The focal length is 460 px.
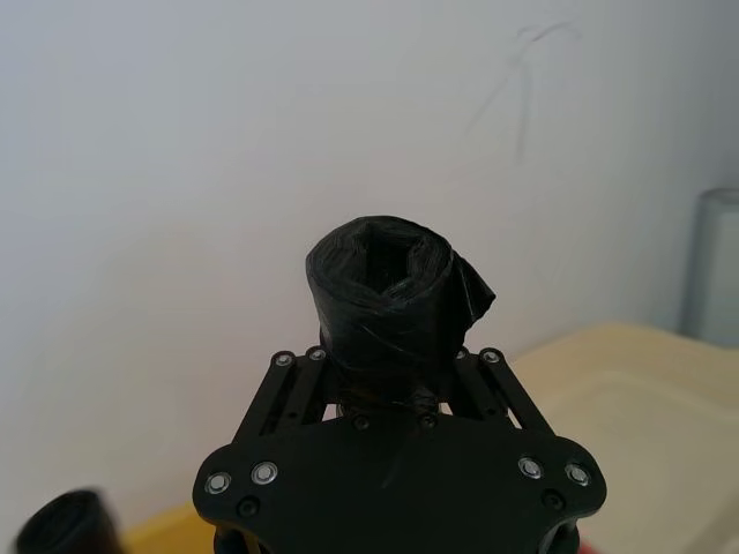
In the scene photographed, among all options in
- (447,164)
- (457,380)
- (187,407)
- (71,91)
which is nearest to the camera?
(457,380)

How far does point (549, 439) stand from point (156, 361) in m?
0.35

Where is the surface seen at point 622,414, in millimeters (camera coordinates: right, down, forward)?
(306, 176, 549)

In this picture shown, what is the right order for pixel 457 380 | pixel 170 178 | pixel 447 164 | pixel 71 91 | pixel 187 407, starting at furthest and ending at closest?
pixel 447 164
pixel 187 407
pixel 170 178
pixel 71 91
pixel 457 380

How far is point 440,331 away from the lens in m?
0.14

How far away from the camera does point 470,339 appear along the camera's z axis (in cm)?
55.6

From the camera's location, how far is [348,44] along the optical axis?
14.90 inches

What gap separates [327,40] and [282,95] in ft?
0.19

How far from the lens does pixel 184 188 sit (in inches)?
13.78

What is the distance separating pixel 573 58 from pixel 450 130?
184 millimetres

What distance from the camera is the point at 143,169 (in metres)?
0.33

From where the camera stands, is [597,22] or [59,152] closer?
[59,152]

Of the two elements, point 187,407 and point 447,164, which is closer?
point 187,407

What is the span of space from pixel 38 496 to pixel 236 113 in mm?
339

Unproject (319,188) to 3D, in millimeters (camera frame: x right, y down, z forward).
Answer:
(-46, -72, 405)

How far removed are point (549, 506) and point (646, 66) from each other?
0.64 metres

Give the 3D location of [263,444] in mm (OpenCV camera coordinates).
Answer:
(-27, 44, 114)

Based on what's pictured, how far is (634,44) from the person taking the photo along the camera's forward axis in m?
0.55

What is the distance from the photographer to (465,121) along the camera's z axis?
45.9 cm

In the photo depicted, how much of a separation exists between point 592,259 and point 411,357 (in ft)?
1.86

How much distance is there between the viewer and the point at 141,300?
1.185 feet

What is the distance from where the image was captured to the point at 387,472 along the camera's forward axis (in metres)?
0.11

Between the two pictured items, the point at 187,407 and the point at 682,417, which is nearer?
the point at 187,407
